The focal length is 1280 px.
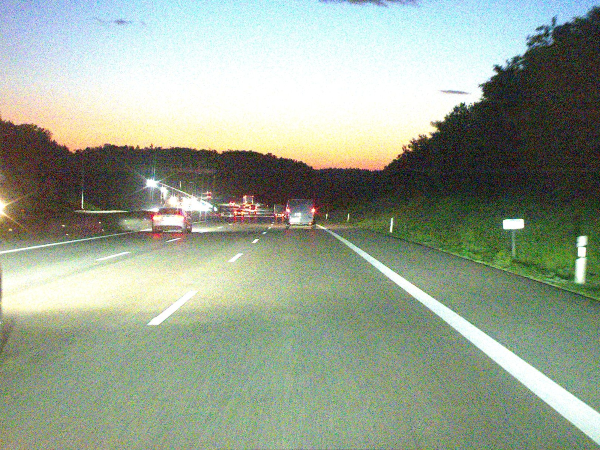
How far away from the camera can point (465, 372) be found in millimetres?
11994

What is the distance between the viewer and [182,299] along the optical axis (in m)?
20.2

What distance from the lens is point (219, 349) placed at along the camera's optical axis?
1359 cm

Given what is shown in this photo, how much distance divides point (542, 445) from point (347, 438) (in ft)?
4.18

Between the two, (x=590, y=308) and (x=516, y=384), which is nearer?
(x=516, y=384)

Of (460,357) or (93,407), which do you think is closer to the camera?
(93,407)

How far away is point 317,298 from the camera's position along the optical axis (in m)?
20.8

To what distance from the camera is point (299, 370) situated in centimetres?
1193

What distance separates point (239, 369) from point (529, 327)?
574 cm

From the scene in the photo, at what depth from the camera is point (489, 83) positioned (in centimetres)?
7213

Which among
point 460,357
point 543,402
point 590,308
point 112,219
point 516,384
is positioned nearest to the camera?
point 543,402

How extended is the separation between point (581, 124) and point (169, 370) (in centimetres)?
3632

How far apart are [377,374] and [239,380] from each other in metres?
1.32

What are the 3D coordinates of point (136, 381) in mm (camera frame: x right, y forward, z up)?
(-1399, 11047, -1333)

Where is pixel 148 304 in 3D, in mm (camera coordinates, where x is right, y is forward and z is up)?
(-2273, 19322, -1185)

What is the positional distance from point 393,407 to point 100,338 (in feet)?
18.2

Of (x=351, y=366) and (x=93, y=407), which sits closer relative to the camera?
(x=93, y=407)

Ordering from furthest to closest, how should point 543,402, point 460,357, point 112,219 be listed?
point 112,219 > point 460,357 > point 543,402

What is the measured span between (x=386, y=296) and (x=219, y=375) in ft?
33.8

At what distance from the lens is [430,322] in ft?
55.8

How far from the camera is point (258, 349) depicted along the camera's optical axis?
13794mm

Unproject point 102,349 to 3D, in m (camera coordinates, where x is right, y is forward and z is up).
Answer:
(-2.05, 13.41, -1.29)

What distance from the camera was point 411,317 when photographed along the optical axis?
17.7m
